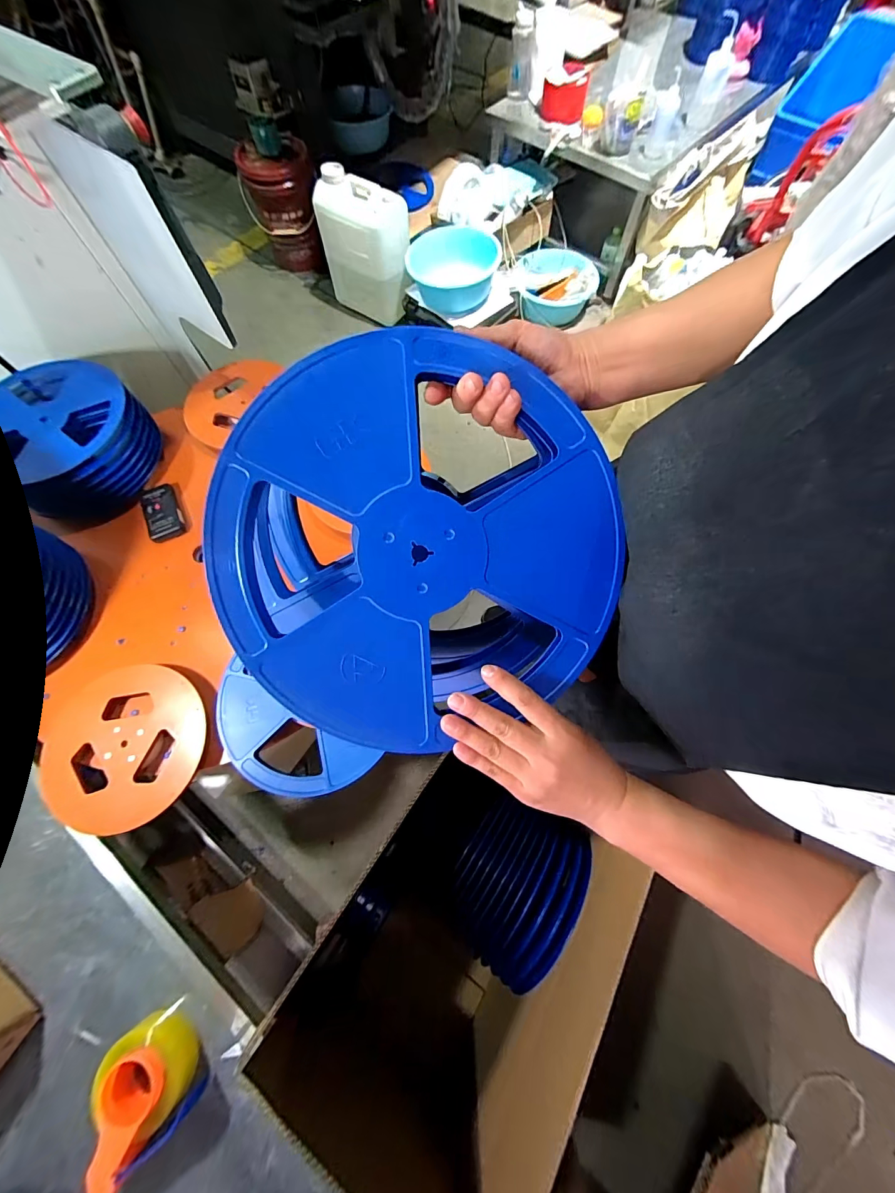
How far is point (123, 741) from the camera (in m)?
0.703
